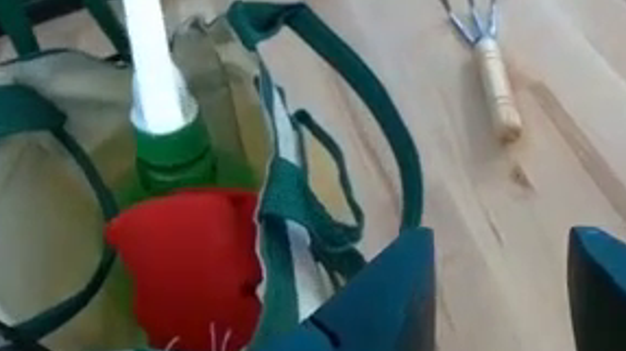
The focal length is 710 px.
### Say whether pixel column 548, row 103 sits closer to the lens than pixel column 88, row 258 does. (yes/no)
no

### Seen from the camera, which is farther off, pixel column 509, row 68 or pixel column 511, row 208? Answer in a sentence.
As for pixel column 509, row 68 and pixel column 511, row 208, the farther away is pixel column 509, row 68.

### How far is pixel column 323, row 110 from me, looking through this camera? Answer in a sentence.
The z-distance from the camera to pixel column 323, row 110 is 48.1 cm.

